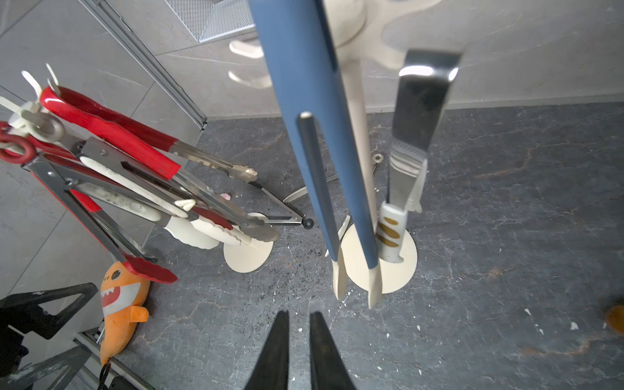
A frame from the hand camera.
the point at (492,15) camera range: 0.387 m.
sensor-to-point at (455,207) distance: 0.434 m.
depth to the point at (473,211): 0.422 m.
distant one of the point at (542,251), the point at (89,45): The point at (89,45).
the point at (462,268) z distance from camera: 0.390 m.
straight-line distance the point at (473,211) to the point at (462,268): 0.104 m.
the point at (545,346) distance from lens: 0.326 m.
